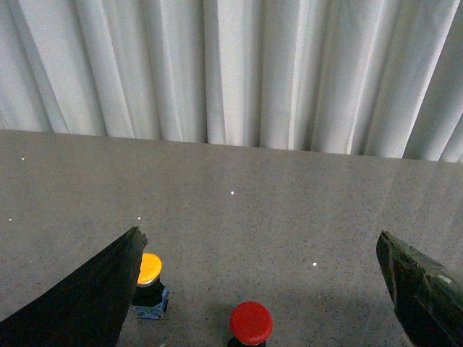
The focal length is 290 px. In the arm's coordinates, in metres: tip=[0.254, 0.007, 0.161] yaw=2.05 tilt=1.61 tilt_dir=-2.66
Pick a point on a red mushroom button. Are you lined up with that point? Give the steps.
Red mushroom button: at (251, 321)
Going straight down, the gripper lands: below the image
Error right in the image ≈ 0.014 m
Error up in the image ≈ 0.088 m
Image right, in the arm's axes = (cos(yaw), sin(yaw)) = (cos(2.05), sin(2.05)) = (-0.461, 0.887)
Image up, in the arm's axes = (-sin(yaw), cos(yaw)) = (-0.887, -0.461)
Move = error right · image right + error up · image up = 0.014 · (-0.461, 0.887) + 0.088 · (-0.887, -0.461) = (-0.085, -0.028) m
New position = tip + move = (0.254, 0.007) + (-0.085, -0.028) = (0.169, -0.021) m
Length of the move = √((-0.085)² + (-0.028)²) = 0.089 m
Lined up (within 0.02 m)? 0.089 ≥ 0.02, so no
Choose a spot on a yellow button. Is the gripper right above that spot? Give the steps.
Yellow button: at (150, 270)
Going straight down, the gripper lands: below the image
Error right in the image ≈ -0.090 m
Error up in the image ≈ 0.141 m
Image right, in the arm's axes = (cos(yaw), sin(yaw)) = (cos(2.05), sin(2.05)) = (-0.461, 0.887)
Image up, in the arm's axes = (-sin(yaw), cos(yaw)) = (-0.887, -0.461)
Move = error right · image right + error up · image up = -0.090 · (-0.461, 0.887) + 0.141 · (-0.887, -0.461) = (-0.084, -0.145) m
New position = tip + move = (0.254, 0.007) + (-0.084, -0.145) = (0.170, -0.138) m
Length of the move = √((-0.084)² + (-0.145)²) = 0.168 m
Lined up (within 0.02 m)? 0.168 ≥ 0.02, so no
